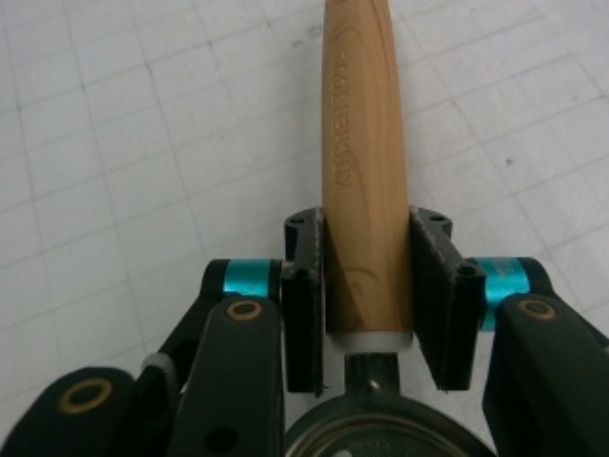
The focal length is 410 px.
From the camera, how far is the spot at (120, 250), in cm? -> 13 centimeters.
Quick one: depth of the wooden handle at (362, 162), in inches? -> 4 inches.
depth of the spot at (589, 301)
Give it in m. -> 0.11 meters.
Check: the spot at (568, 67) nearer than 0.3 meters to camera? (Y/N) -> Y.
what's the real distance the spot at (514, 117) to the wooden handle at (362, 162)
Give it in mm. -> 76 millimeters.
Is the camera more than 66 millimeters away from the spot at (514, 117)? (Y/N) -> Y.
